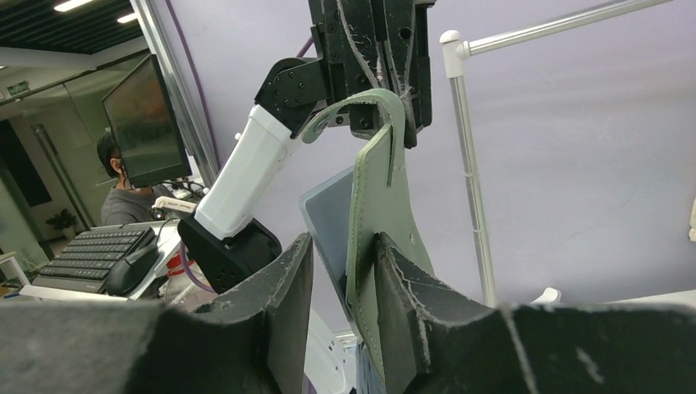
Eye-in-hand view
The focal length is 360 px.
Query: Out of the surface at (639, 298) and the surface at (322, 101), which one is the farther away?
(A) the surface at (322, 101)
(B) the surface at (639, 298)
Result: B
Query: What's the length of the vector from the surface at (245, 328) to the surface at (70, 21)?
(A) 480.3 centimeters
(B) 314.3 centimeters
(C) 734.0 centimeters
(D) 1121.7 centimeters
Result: A
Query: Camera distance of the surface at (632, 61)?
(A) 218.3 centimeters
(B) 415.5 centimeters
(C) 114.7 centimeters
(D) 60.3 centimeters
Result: D
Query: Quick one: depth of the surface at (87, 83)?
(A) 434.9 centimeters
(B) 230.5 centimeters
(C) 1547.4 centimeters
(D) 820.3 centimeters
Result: A
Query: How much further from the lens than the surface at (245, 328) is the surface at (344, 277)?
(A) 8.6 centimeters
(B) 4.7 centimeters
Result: A
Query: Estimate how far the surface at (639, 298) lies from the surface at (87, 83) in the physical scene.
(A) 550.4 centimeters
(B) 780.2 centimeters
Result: A
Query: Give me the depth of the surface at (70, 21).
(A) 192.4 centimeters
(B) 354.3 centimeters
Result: B
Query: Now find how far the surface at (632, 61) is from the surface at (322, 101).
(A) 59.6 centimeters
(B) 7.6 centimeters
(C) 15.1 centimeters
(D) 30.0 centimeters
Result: A
